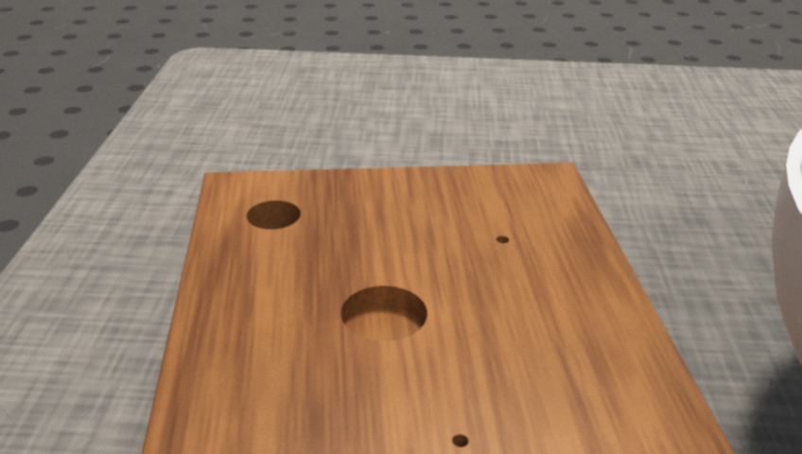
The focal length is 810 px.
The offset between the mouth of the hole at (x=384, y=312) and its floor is 0.9 centimetres.
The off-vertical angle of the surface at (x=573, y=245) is 90 degrees.
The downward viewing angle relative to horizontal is 33 degrees.
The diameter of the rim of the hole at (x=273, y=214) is 2.1 centimetres.
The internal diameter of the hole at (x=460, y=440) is 0.5 centimetres.
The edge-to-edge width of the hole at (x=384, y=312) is 2.8 centimetres.
